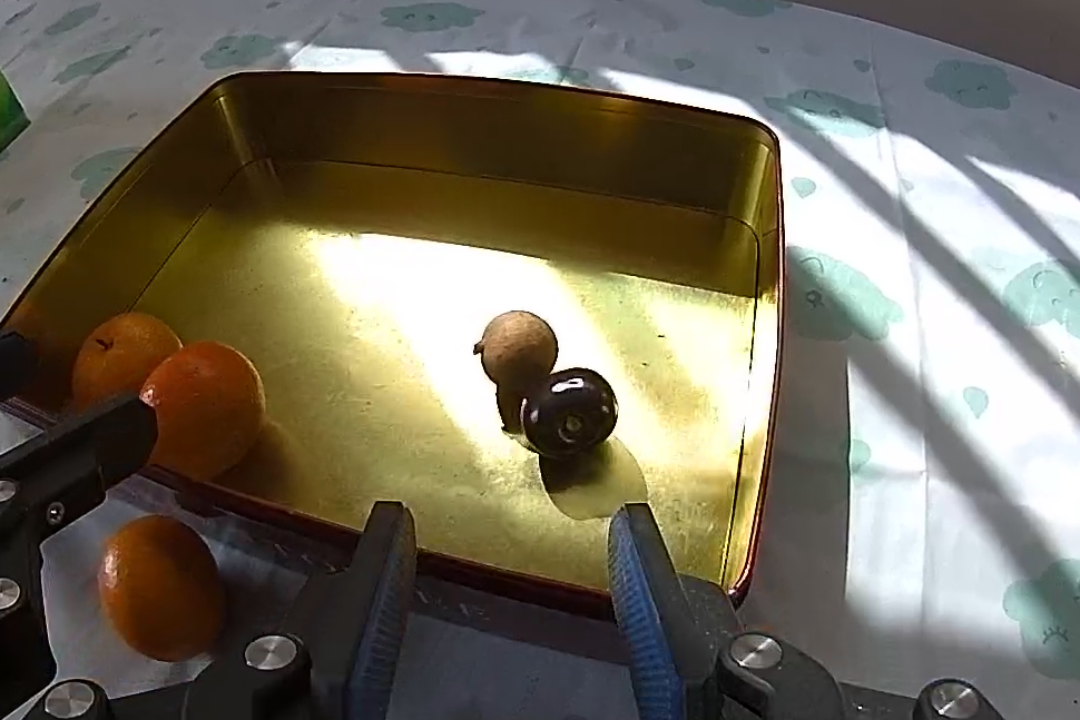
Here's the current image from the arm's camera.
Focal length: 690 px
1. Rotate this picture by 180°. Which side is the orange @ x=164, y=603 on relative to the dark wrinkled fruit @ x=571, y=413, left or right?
Right.
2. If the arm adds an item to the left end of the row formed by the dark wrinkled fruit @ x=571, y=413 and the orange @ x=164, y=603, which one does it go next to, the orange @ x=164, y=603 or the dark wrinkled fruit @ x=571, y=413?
The orange.
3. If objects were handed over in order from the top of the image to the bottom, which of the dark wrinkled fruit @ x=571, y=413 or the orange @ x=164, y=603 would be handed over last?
The orange.
